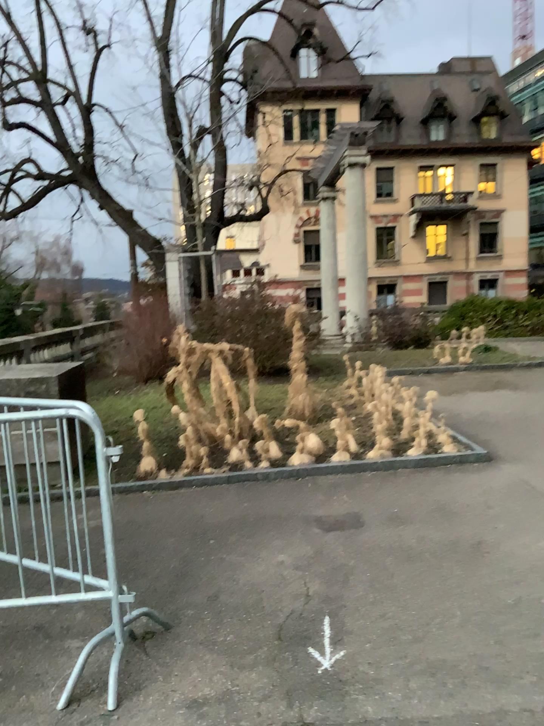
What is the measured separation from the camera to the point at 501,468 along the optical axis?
4.99 metres

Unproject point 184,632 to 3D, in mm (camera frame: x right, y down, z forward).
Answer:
(-402, 1286, 2793)

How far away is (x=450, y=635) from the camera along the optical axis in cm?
260

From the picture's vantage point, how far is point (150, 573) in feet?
11.3

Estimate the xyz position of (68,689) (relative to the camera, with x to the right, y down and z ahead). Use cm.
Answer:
(-81, 133, 241)

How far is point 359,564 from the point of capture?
3.39 m

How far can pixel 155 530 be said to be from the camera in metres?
4.10

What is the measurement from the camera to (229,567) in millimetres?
3457

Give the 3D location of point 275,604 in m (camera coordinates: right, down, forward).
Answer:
(0.02, 1.24, 3.01)

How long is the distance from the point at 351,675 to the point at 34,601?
133cm

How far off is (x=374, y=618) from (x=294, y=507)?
167 centimetres

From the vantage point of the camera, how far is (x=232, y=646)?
2.66 metres

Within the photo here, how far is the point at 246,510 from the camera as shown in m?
4.41

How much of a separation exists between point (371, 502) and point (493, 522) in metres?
0.92

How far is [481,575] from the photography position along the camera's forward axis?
3119 millimetres
